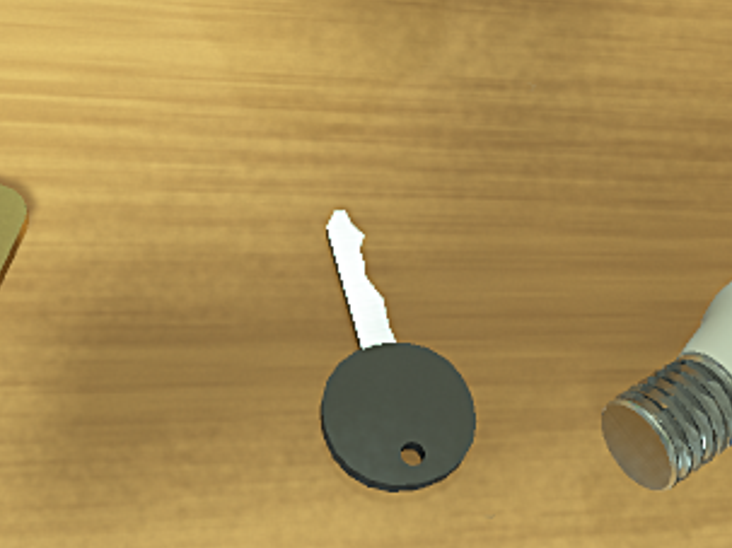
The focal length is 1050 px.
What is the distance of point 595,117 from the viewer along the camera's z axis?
21.4 cm

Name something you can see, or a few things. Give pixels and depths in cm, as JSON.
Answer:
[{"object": "key", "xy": [390, 392], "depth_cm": 17.2}]

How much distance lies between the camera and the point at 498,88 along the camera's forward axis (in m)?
0.214

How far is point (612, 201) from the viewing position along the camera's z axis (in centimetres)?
20.3

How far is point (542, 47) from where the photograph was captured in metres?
0.222

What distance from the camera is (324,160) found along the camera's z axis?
19.8cm

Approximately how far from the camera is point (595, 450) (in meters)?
0.175
